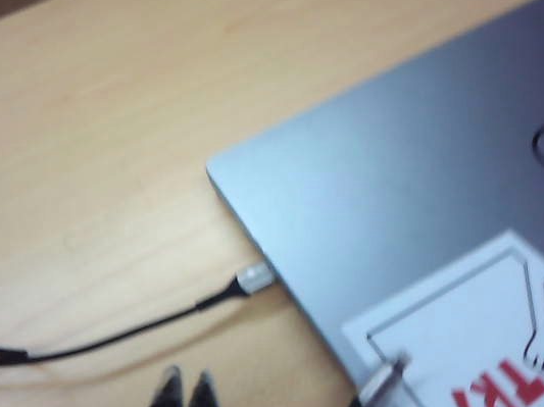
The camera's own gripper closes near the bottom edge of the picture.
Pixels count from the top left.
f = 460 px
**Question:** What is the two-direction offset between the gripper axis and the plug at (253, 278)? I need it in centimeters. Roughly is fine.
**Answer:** Go 2 cm right and 6 cm down.

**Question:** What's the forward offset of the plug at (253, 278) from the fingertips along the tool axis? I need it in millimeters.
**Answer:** It's 118 mm.

